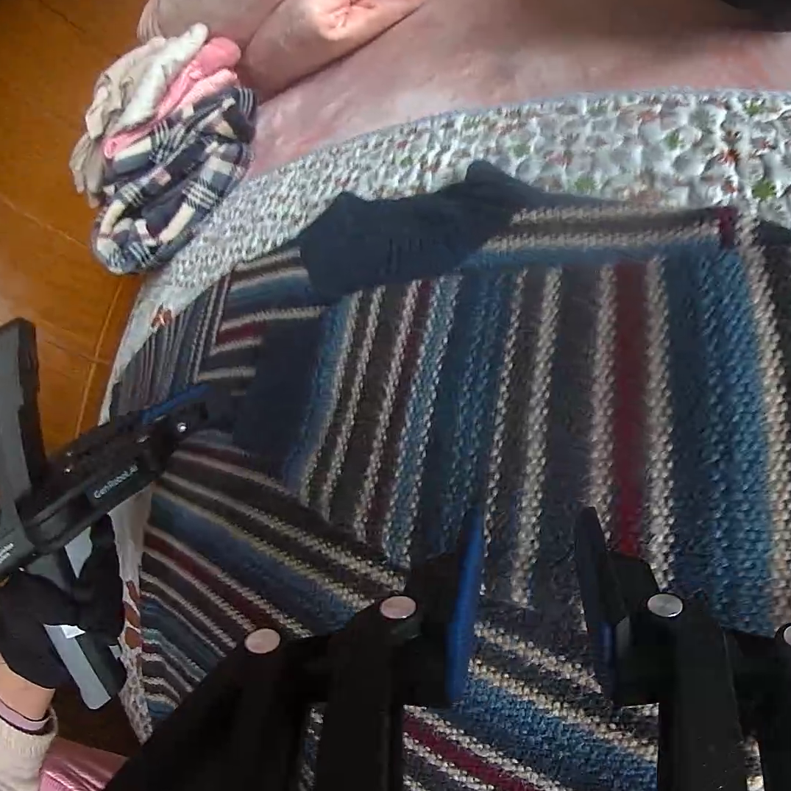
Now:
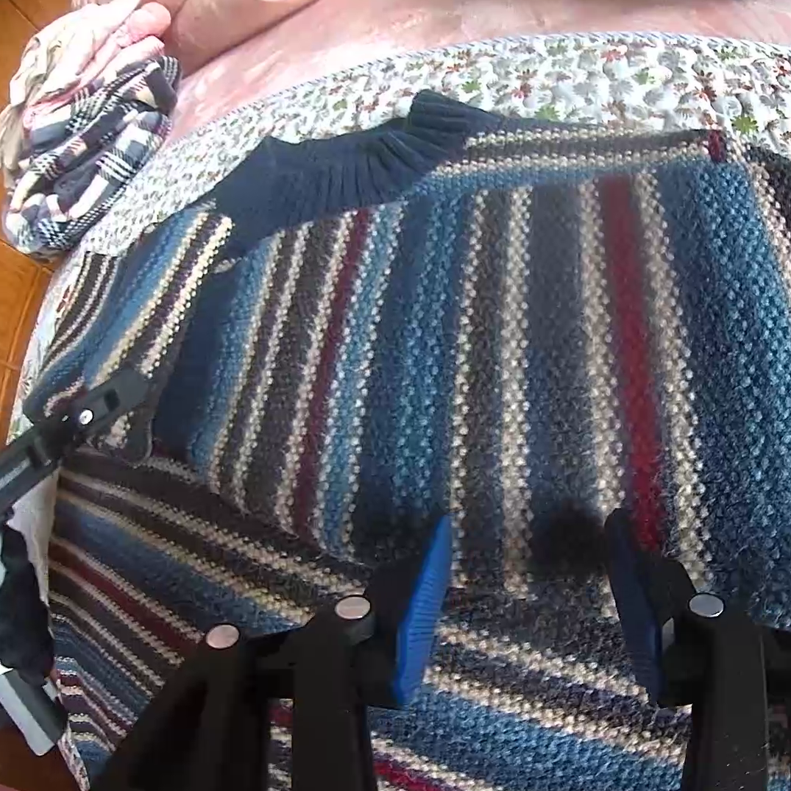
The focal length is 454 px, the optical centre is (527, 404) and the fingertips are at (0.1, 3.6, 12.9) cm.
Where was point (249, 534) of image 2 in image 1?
[331, 541]
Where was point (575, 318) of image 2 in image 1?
[585, 393]
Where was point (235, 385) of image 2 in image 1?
[323, 421]
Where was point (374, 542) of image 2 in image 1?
[425, 554]
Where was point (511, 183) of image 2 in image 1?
[546, 262]
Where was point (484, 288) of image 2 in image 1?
[519, 362]
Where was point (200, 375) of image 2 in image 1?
[293, 407]
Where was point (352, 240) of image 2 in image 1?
[417, 309]
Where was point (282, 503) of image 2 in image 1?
[359, 520]
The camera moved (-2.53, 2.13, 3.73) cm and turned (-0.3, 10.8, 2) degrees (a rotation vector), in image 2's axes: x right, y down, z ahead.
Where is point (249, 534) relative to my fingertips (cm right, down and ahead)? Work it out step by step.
Same point in image 1: (331, 541)
Lens distortion: too large to triangulate
Depth ≈ 15.6 cm
Right of the camera ≈ -11.5 cm
Down from the camera ≈ 5.4 cm
Offset = (right, down, depth) - fingertips = (-11.5, 5.4, 15.6) - (0.1, 3.6, 12.9) = (-11.6, 1.8, 2.7) cm
If I closed now, would that point be between the fingertips? no
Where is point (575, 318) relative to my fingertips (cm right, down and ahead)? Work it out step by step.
Same point in image 1: (585, 393)
Lens distortion: small
With the camera's turn undone = (585, 393) rotated by (0.3, -10.8, -2) degrees = (499, 390)
Disparity in x = 499 - 575 = -76 px
Pixels from centre = 499 - 527 = -28 px
Depth = (focal length × move right - pixels from centre × move ahead) / disparity = (454 × (-2.53) - (-28) × 3.73) / (-76) = (-1148.62 - (-104.44)) / (-76) = -1044.18 / (-76) = 13.7 cm
Right of the camera = (x - centre x) × depth / focal length = (575 - 527) × 13.7 / 454 = 1.4 cm
Down from the camera = (y - centre y) × depth / focal length = (318 - 404) × 13.7 / 454 = -2.6 cm
Offset = (right, down, depth) - fingertips = (1.4, -2.6, 13.7) - (0.1, 3.6, 12.9) = (1.3, -6.2, 0.8) cm
If I closed now, would that point be between the fingertips? no
